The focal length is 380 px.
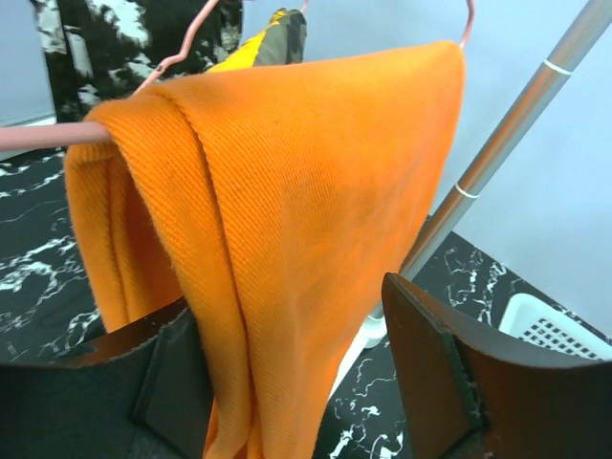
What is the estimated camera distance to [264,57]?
40.0 cm

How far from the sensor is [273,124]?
0.105 meters

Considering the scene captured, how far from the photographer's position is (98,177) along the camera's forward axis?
9.9 centimetres

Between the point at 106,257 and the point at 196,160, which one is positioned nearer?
the point at 196,160

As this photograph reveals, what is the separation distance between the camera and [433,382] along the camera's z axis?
90 mm

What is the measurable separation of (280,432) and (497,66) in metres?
0.605

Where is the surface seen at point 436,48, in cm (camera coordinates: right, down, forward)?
(8.2, -11.9, 23.9)

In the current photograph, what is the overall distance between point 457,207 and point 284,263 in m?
0.275

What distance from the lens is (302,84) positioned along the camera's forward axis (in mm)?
126

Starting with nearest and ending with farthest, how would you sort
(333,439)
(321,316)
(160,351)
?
(160,351), (321,316), (333,439)

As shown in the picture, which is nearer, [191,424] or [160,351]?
[160,351]

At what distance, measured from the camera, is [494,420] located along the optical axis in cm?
6.1

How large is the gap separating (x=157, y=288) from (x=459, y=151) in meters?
0.634

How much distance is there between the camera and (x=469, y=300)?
615 mm

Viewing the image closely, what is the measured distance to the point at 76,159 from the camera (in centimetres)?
9.3

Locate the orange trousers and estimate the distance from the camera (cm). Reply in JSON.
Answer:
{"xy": [288, 211], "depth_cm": 11.1}

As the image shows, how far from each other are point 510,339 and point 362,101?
0.108 metres

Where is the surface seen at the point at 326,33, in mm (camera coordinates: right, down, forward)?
(31, -363, 677)
